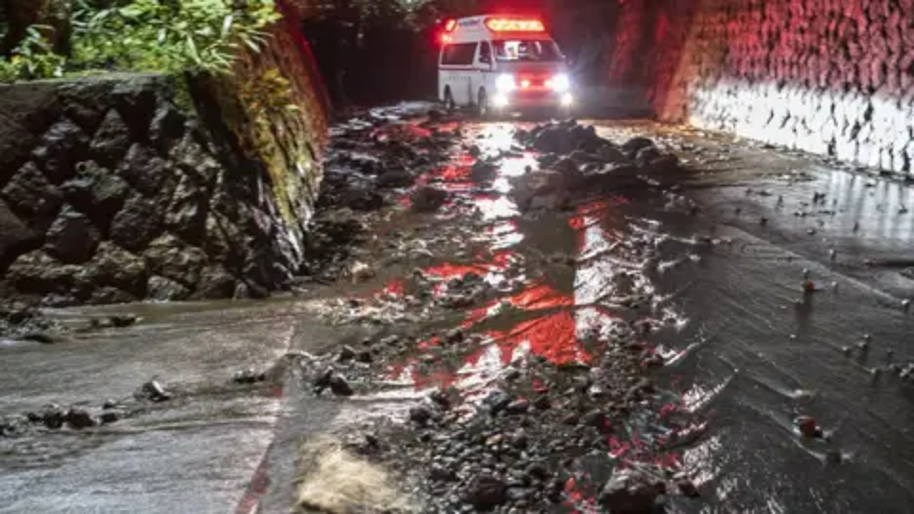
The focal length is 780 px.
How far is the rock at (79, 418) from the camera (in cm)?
409.0
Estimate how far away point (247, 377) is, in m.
4.707
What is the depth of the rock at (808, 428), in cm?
404.7
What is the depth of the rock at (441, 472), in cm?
355.3
